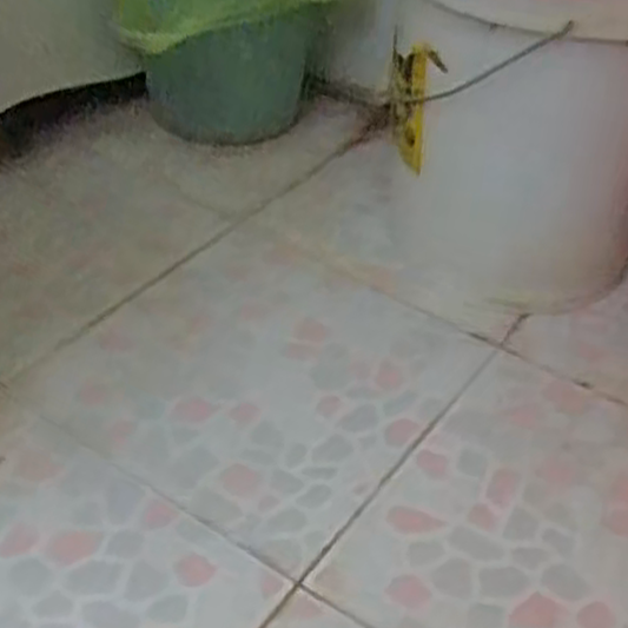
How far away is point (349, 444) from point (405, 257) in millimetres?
290

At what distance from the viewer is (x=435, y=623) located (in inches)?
22.99

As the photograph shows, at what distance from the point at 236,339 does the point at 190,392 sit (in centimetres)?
6.9

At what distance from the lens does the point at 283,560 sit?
61.6 cm

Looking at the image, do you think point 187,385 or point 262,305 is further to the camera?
point 262,305

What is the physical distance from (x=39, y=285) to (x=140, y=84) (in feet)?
1.033

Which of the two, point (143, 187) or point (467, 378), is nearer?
point (467, 378)

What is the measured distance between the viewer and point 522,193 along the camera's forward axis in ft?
2.871

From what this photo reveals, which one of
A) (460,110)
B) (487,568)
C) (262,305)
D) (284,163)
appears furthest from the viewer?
(284,163)

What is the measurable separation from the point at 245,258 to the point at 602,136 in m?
0.353

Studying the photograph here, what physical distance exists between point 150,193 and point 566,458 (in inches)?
18.97

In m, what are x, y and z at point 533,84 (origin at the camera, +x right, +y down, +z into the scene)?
(0.169, -0.177, 0.694)

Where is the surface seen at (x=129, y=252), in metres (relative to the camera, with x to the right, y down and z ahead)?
(-0.176, -0.058, 0.864)

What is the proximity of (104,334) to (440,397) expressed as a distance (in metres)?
0.297

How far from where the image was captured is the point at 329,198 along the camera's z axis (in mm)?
959

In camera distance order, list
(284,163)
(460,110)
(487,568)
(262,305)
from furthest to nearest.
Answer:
(284,163), (262,305), (460,110), (487,568)

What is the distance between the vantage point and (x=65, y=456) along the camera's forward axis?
0.685 meters

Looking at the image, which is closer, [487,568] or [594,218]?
[487,568]

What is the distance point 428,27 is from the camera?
66.6 centimetres

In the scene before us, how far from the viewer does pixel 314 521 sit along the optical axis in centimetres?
63.9

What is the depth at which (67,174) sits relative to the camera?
36.11 inches

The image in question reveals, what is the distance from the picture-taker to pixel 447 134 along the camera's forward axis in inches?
30.15

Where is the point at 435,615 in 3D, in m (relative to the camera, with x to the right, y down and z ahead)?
(0.078, 0.195, 0.587)
